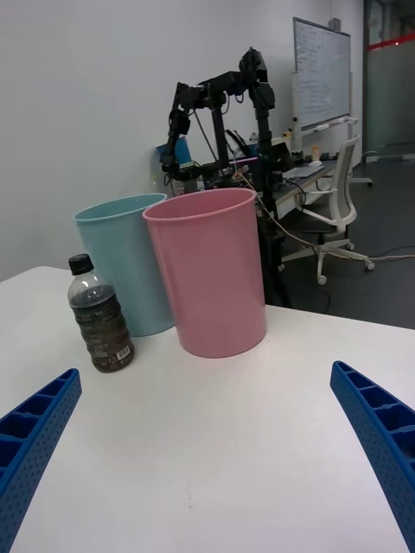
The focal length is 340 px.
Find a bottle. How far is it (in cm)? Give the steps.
Location: (99, 315)
Edges: (76, 256), (119, 370)
Span in pixels = √((119 − 76)² + (370 − 256)²) = 122 px
Physical span ≈ 18.6 cm
Depth = focal length × physical span / span in pixels = 340 × 18.6 / 122 = 51.8 cm
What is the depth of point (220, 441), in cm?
37.7
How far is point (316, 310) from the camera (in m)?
2.089
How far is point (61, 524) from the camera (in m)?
0.322
